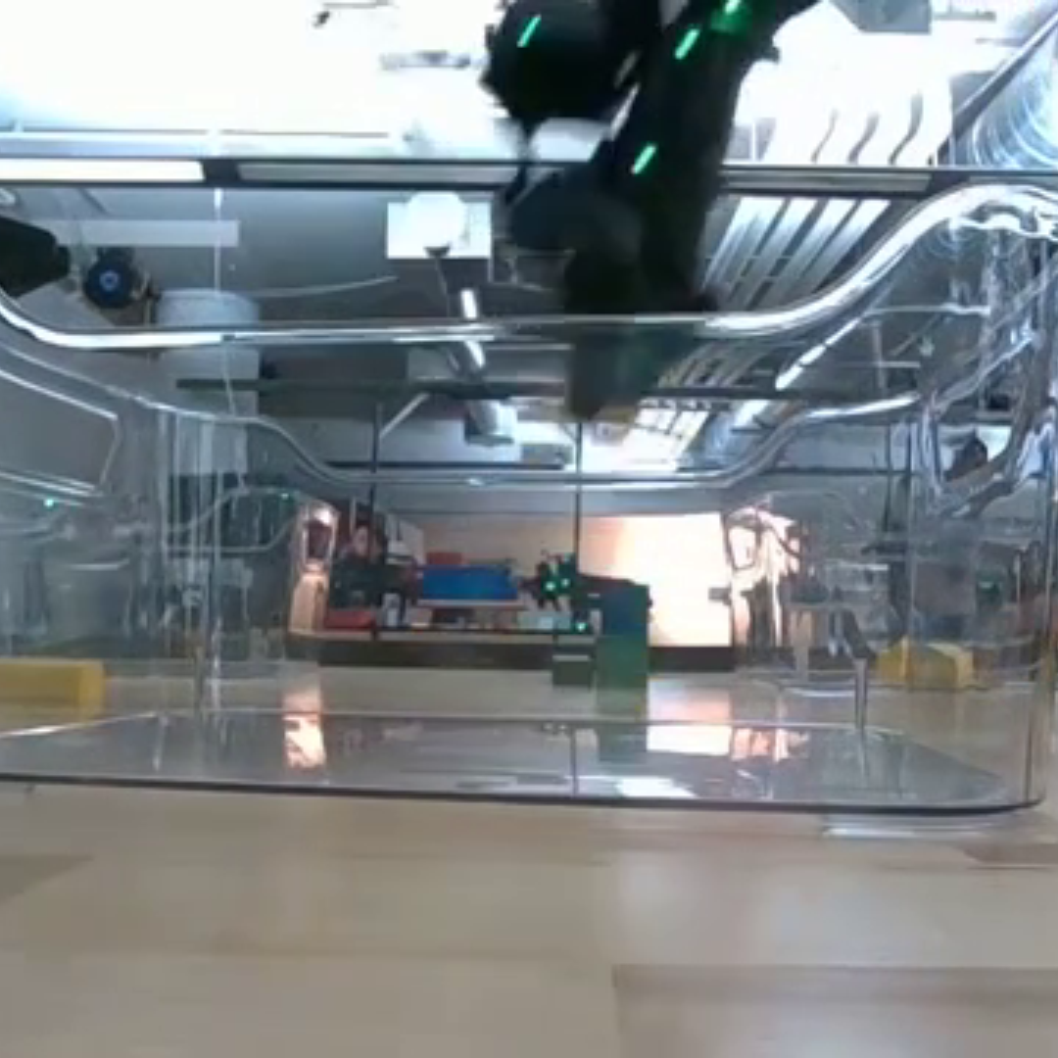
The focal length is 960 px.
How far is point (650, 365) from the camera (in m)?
0.520
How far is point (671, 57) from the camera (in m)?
0.473
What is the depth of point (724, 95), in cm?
47.7
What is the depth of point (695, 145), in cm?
46.9
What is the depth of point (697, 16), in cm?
47.1
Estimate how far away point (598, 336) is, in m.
0.488
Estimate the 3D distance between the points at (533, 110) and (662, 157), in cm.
9.0
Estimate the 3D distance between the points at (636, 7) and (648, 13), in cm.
0.7
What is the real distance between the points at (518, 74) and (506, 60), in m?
0.009
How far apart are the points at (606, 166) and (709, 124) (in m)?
0.055
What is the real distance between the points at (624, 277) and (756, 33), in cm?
13.9
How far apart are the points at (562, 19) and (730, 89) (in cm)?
9.4
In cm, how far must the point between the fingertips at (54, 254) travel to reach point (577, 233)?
21.4
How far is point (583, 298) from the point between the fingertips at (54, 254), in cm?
24.0
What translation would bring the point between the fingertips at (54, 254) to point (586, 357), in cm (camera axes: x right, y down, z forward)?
21.7, 2.1, 10.9
